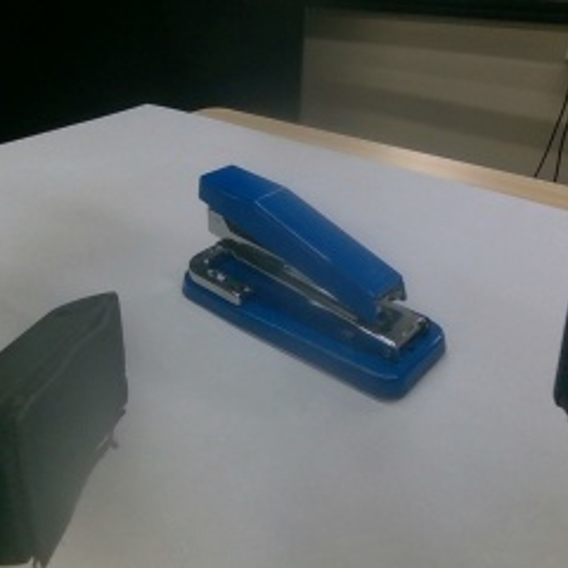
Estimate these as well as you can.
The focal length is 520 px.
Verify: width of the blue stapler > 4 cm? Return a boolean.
true
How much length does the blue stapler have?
13.0 cm
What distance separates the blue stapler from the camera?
23.9 cm
